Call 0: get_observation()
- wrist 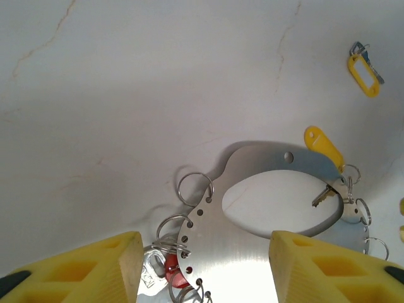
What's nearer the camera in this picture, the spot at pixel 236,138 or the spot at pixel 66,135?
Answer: spot at pixel 66,135
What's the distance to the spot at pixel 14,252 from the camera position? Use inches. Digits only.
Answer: 4.9
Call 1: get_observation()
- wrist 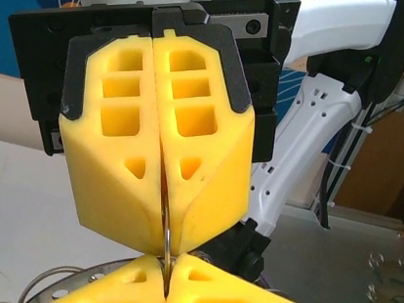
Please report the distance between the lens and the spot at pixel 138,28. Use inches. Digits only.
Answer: 5.0
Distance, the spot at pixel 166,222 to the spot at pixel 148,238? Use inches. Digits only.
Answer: 0.2
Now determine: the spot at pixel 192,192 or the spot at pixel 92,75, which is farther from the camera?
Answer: spot at pixel 92,75
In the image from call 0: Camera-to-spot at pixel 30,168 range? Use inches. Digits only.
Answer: 5.2
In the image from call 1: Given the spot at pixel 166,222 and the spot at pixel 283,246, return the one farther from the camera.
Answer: spot at pixel 283,246
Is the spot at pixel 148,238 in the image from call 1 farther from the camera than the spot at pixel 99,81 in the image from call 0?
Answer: no
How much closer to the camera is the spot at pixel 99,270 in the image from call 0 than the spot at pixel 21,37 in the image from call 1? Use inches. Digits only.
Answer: 2.4
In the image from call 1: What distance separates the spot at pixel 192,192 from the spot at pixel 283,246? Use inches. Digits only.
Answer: 25.5
